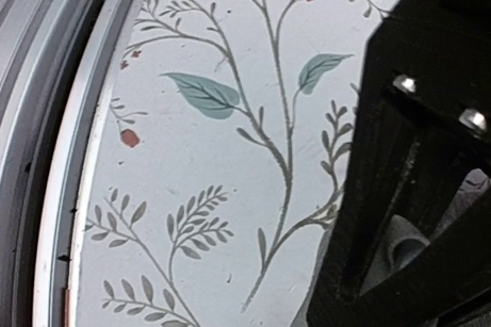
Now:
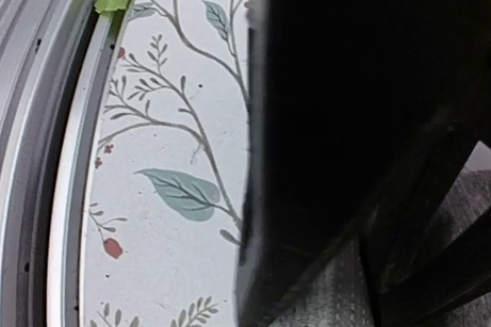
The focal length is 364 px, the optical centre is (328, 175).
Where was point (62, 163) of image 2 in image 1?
[80, 72]
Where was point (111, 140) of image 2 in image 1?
[139, 46]
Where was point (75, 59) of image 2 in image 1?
out of view
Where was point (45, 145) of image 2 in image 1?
[65, 54]
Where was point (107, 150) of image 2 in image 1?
[134, 55]
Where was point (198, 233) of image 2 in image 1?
[216, 129]
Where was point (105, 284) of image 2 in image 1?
[117, 171]
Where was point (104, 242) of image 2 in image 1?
[122, 132]
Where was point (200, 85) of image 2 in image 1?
[229, 11]
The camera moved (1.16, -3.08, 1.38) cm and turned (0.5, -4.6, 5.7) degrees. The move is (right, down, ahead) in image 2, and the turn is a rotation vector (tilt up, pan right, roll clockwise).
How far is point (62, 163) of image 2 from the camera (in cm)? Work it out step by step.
Same point in image 1: (80, 72)
Lens distortion: too large to triangulate
Estimated depth ≈ 13.6 cm
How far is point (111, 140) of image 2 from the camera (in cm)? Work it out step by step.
Same point in image 1: (139, 46)
Lens distortion: too large to triangulate
Estimated depth ≈ 12.3 cm
